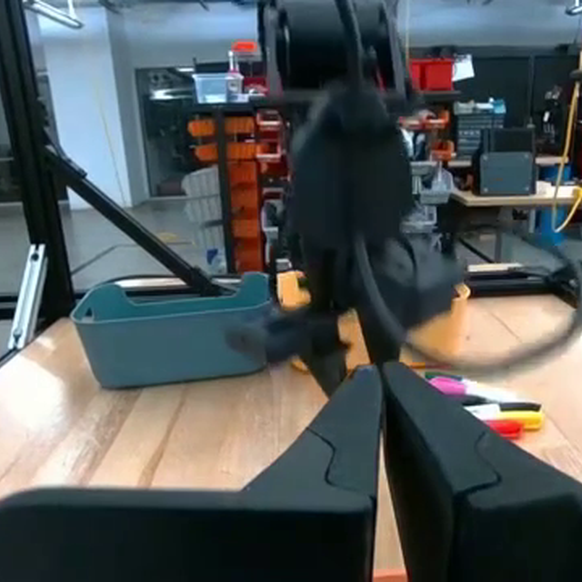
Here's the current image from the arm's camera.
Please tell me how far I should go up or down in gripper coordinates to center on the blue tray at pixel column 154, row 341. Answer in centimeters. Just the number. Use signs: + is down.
17.1

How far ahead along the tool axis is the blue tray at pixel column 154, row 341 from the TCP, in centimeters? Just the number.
37.0

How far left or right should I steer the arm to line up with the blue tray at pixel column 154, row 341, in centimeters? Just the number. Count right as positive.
-17.9

